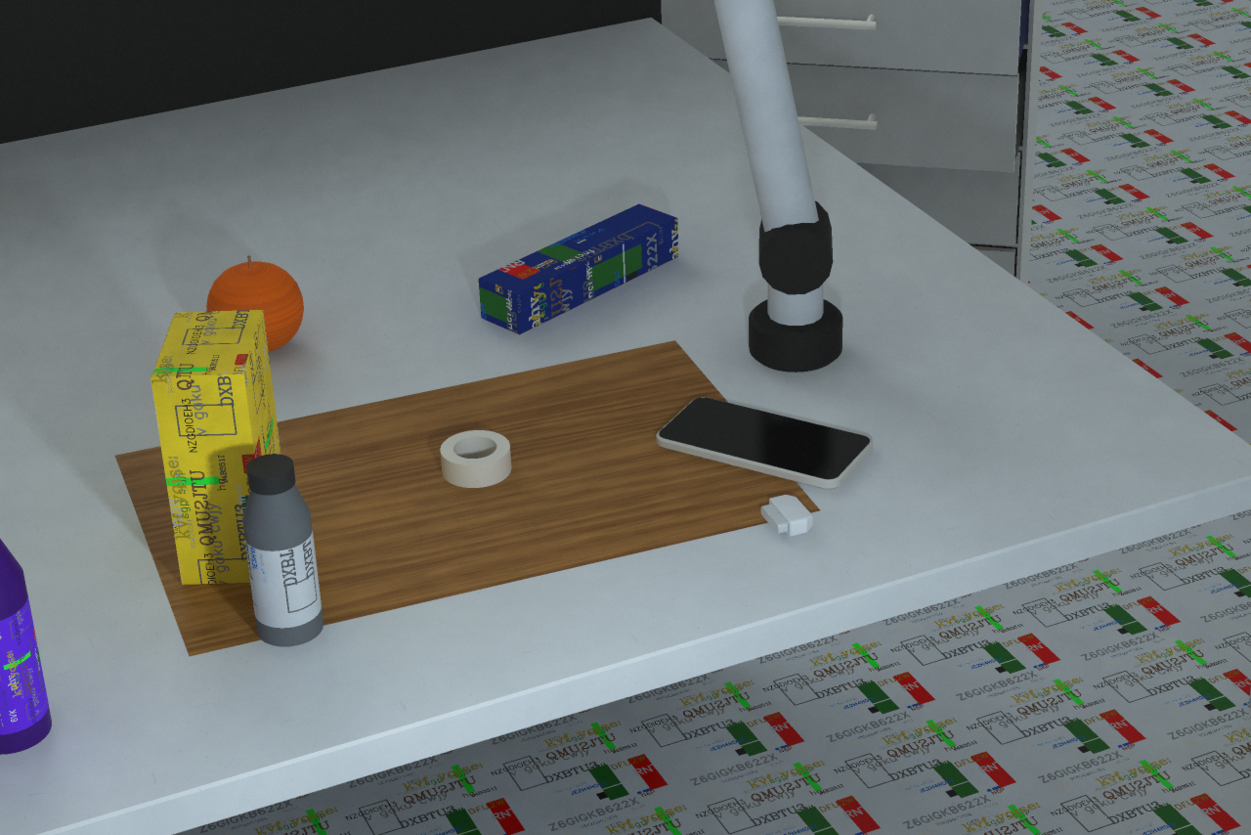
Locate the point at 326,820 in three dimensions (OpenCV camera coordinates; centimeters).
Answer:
(-34.0, 45.9, 273.3)

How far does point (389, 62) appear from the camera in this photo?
2.48 meters

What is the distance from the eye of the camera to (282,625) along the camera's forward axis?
1568mm

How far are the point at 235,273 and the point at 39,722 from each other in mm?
519

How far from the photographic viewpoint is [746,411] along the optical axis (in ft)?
5.94

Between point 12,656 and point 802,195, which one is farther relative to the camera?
point 802,195

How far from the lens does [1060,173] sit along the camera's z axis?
4216 mm

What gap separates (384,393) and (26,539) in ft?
1.01

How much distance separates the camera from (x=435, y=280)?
204.4cm

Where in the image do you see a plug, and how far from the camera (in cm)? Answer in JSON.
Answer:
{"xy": [787, 515], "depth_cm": 167.1}

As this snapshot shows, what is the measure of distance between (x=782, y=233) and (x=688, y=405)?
14.9 centimetres

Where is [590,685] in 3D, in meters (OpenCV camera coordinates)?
(-0.022, 0.173, 1.545)

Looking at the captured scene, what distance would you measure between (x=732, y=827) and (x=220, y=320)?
125.2 centimetres

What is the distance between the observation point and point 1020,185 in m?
3.26

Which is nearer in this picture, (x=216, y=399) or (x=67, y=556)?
(x=216, y=399)

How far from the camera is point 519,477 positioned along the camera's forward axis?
1.75m

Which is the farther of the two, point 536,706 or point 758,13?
point 758,13

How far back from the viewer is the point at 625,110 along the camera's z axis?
235.6cm
